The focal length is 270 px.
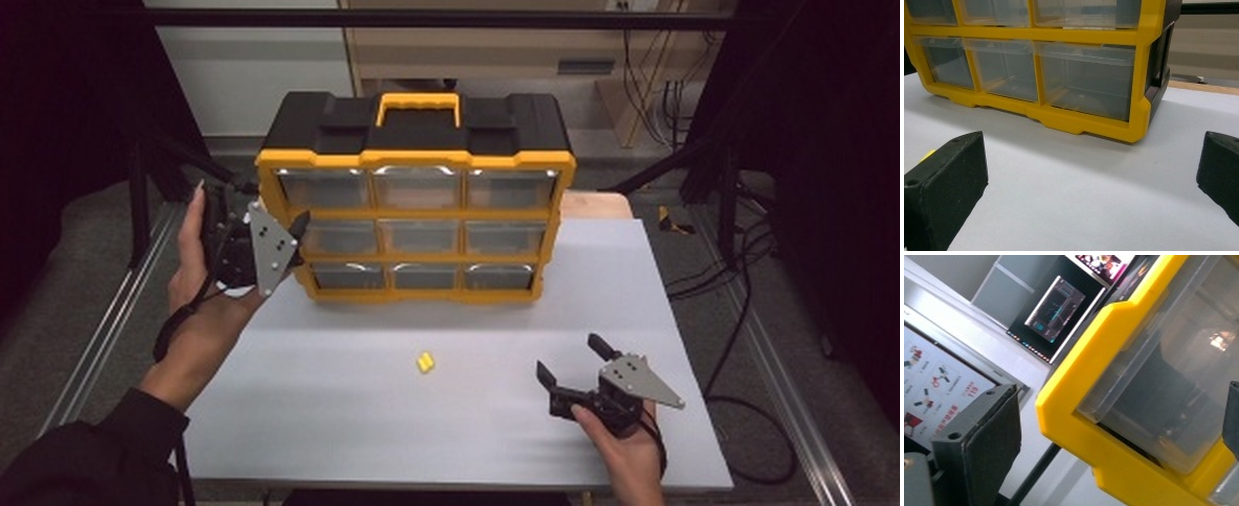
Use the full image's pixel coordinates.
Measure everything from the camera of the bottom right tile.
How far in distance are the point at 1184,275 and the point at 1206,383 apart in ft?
0.196

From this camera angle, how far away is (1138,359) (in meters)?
0.131

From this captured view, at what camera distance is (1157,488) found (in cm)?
13.9

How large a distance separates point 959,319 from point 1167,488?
124.4 centimetres

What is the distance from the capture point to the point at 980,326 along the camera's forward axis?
4.179 feet

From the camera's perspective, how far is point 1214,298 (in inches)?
5.49

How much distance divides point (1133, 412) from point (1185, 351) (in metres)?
0.044

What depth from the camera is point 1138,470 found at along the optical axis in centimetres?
13.7

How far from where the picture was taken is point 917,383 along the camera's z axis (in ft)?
4.002

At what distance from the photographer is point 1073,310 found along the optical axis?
169.8 cm

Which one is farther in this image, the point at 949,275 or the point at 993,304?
the point at 949,275

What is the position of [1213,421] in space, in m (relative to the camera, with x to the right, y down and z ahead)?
(0.083, 0.024, 0.151)

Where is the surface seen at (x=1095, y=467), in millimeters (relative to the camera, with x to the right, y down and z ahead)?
(13, 44, 137)

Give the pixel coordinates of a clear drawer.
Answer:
(1193, 357)

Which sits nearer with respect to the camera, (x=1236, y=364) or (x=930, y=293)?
(x=1236, y=364)

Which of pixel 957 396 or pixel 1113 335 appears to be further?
pixel 957 396

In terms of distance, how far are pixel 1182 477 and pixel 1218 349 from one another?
0.077 m

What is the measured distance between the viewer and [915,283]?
1.203 metres
